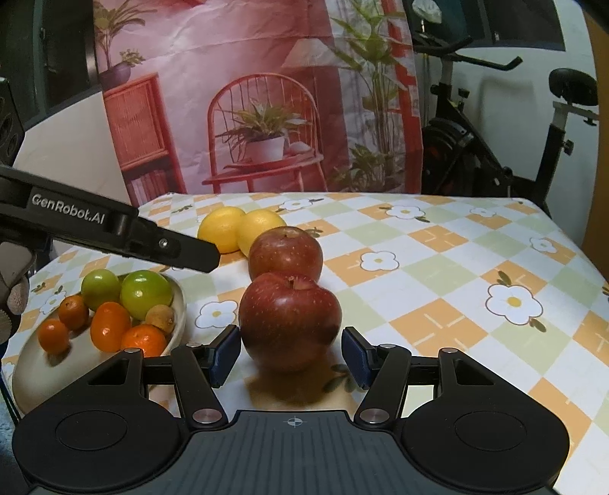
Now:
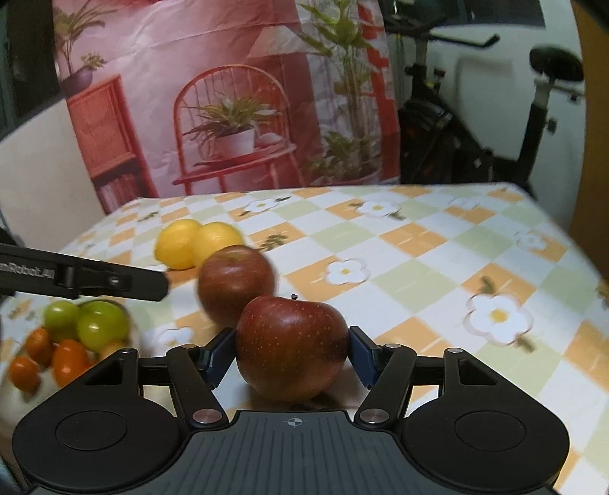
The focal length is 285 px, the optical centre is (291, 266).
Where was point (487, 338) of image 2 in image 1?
[505, 317]
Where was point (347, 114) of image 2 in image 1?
[374, 128]
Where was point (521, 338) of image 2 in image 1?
[534, 320]
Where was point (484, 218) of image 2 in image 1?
[501, 225]
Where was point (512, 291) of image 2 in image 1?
[525, 283]
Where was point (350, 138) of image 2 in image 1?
[375, 152]
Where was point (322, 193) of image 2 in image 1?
[353, 197]
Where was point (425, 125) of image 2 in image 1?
[448, 144]
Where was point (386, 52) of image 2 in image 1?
[414, 70]
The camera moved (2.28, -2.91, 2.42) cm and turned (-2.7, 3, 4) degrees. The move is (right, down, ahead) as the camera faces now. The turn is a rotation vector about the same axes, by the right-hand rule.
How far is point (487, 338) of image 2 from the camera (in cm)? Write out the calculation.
Match in image 1: (505, 317)
Lens distortion: too large to triangulate
Depth: about 16.0 cm
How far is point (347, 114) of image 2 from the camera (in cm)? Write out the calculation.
Match in image 1: (374, 128)
Lens distortion: too large to triangulate
Depth: about 101.0 cm
